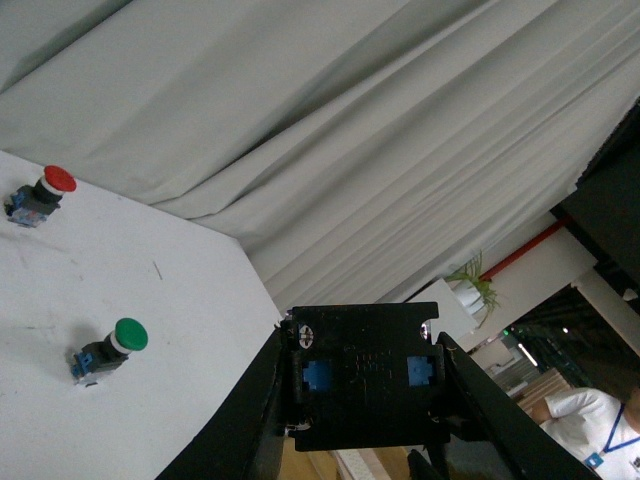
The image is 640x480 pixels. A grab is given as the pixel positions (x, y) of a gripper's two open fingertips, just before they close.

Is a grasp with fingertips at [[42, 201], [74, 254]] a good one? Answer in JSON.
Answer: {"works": false, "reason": "finger_hits_object"}

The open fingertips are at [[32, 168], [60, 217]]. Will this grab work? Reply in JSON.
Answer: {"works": true}

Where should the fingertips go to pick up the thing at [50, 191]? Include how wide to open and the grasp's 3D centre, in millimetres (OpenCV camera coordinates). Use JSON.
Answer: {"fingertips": [[16, 178], [71, 208]], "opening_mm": 64, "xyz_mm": [-321, -61, 461]}

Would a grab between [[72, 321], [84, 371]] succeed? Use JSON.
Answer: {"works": false, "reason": "misses"}

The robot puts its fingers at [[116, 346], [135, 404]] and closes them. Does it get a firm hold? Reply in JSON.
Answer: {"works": false, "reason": "finger_hits_object"}

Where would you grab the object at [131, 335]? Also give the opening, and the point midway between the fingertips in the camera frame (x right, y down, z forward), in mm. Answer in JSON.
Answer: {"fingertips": [[109, 326], [122, 372]], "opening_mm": 53, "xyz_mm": [-207, 104, 400]}

